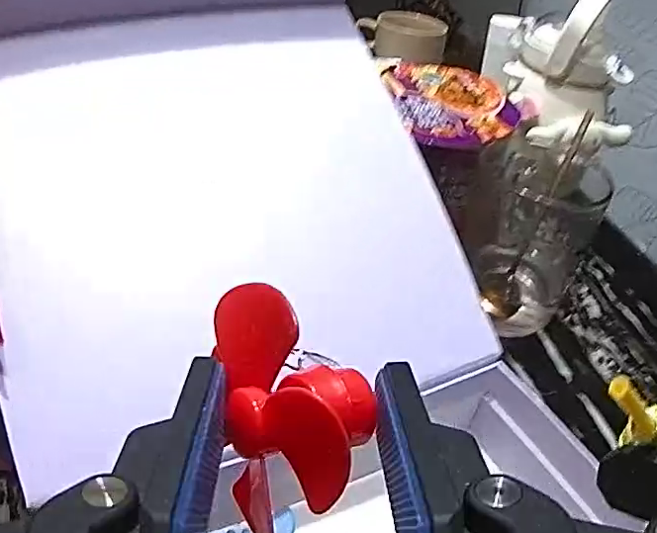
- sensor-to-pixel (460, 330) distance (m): 0.286
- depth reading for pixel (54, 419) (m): 0.210
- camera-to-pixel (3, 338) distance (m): 0.212
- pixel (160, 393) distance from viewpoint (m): 0.228
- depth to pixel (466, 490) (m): 0.083
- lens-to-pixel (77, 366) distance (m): 0.220
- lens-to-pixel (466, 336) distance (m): 0.286
